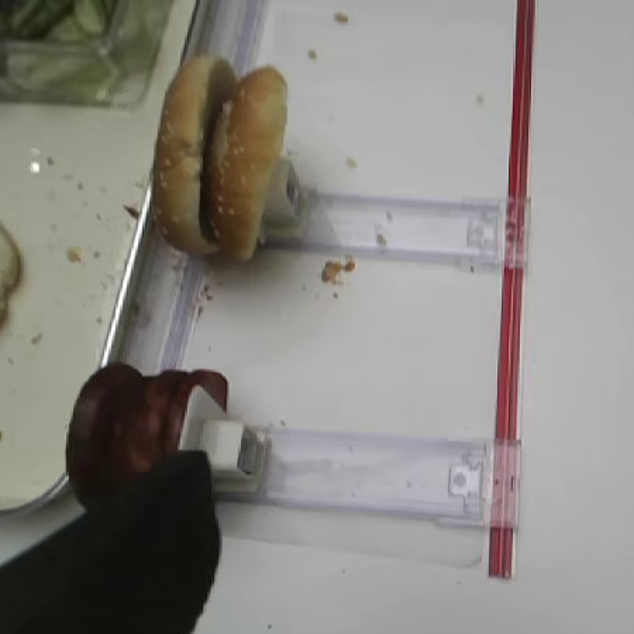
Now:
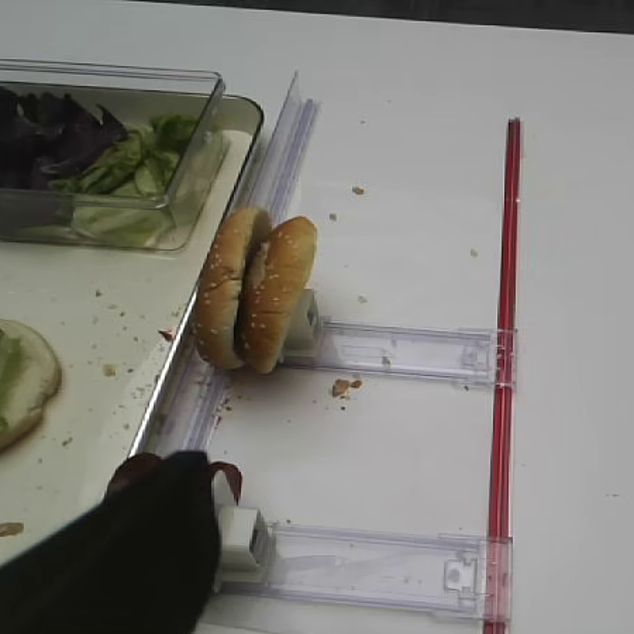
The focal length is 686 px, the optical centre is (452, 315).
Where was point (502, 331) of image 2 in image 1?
[512, 201]
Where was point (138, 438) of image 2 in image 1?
[111, 337]
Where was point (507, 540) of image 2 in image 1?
[516, 442]
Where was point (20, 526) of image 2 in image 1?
[0, 433]
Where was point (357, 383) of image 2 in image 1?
[349, 266]
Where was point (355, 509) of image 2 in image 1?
[353, 409]
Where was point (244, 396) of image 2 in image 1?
[225, 282]
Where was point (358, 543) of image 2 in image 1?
[357, 445]
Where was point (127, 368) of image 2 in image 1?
[93, 252]
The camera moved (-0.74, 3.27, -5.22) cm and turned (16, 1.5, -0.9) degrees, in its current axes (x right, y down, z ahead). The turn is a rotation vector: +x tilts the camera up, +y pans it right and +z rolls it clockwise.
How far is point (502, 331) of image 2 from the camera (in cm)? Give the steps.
In image 1: (512, 201)
Lens distortion: small
Corrected for the turn = (512, 201) rotated by (-16, -1.5, 0.9) degrees = (494, 395)
Parallax in y = 395 − 331 = 64 px
Pixels from centre = 395 − 315 = 80 px
Depth = (focal length × move down − pixels from centre × move ahead) ÷ parallax = (686 × 3.27 − 80 × (-5.22)) ÷ 64 = (2243.22 − (-417.6)) ÷ 64 = 2660.82 ÷ 64 = 41.6 cm
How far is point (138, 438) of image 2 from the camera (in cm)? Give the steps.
In image 1: (111, 337)
Lens distortion: small
Corrected for the turn = (111, 337) rotated by (-16, -1.5, 0.9) degrees = (69, 531)
Parallax in y = 531 − 438 = 93 px
Pixels from centre = 531 − 315 = 216 px
Depth = (focal length × move down − pixels from centre × move ahead) ÷ parallax = (686 × 3.27 − 216 × (-5.22)) ÷ 93 = (2243.22 − (-1127.52)) ÷ 93 = 3370.74 ÷ 93 = 36.2 cm
